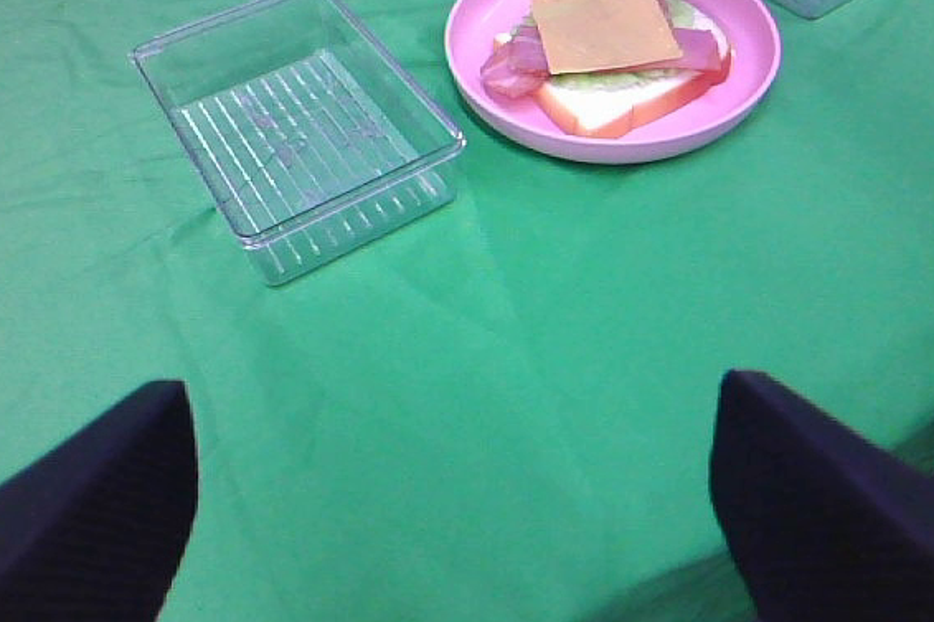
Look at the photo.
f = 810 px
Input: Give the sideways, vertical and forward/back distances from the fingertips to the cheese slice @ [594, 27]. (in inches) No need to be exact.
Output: 4 right, 0 up and 17 forward
